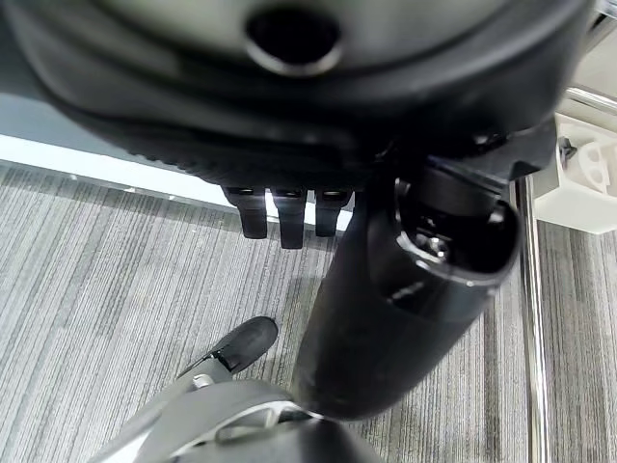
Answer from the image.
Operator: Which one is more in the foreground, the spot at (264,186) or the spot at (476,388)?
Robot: In the depth comparison of the spot at (264,186) and the spot at (476,388), the closer one is the spot at (264,186).
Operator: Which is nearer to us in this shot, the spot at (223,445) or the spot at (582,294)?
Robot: In the comparison between the spot at (223,445) and the spot at (582,294), the closer to the camera is the spot at (223,445).
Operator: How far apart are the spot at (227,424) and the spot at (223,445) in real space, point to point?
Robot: A string stretched from the spot at (227,424) to the spot at (223,445) would measure 1.5 centimeters.
